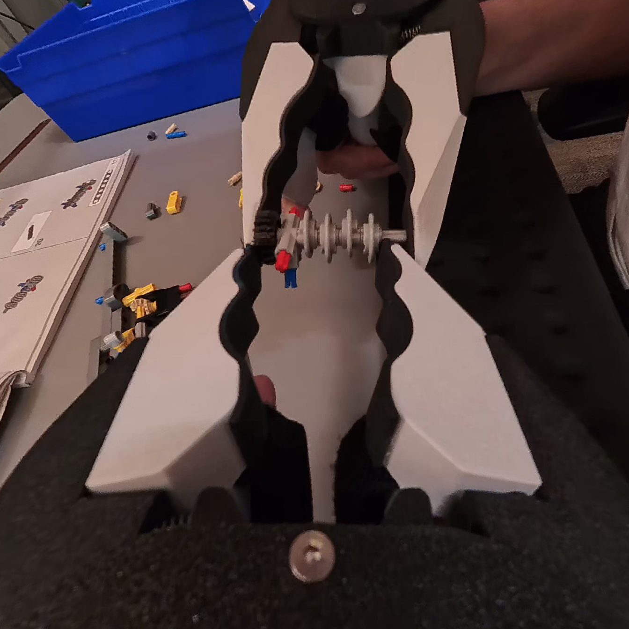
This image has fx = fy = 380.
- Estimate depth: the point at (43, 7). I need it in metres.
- 4.198 m, roughly.
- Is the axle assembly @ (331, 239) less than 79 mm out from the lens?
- nope
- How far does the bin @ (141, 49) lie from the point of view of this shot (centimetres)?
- The depth is 37.9 cm.
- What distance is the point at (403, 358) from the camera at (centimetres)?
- Close to 8.7 cm.
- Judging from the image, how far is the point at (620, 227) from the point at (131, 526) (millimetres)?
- approx 255 mm
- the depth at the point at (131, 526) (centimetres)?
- Roughly 5.8 cm.
